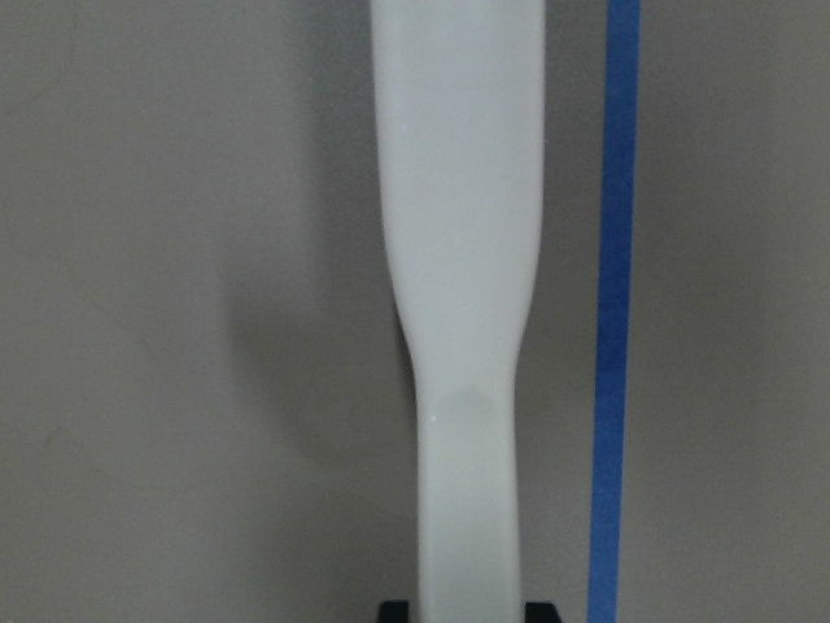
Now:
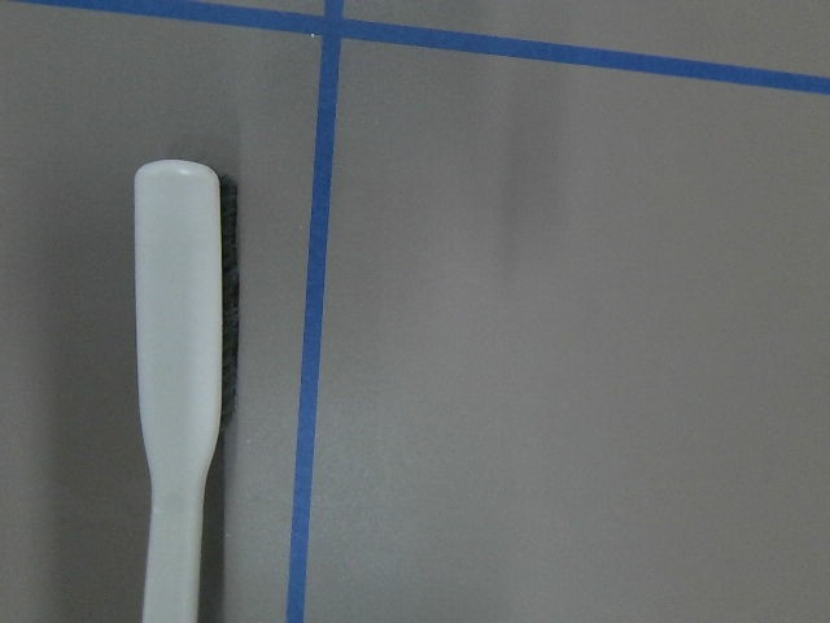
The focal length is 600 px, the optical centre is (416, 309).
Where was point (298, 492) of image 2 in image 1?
[603, 416]
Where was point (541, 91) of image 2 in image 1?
out of view
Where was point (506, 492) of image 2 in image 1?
out of view
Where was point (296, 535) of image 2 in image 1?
[601, 490]
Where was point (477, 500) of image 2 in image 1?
out of view
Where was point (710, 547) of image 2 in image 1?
out of view
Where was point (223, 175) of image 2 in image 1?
out of view
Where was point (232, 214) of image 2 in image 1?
out of view
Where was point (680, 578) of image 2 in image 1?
out of view
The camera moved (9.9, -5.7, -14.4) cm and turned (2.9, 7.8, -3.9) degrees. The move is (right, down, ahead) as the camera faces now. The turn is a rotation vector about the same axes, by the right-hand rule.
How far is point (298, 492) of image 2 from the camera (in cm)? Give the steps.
Match in image 1: (603, 416)
Lens distortion: small
Corrected for the turn = (603, 416) rotated by (-2.9, -7.8, 3.9) degrees = (510, 453)
Disparity in x = 510 - 298 = 212 px
Pixels from centre = 510 - 416 = 94 px
Depth = (focal length * move right - pixels from centre * move ahead) / disparity = (600 * 9.9 - 94 * (-14.4)) / 212 = (5940 - (-1353.6)) / 212 = 7293.6 / 212 = 34.4 cm
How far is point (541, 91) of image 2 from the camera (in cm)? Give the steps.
Match in image 1: out of view, so can't triangulate
Estimated depth: about 33.6 cm
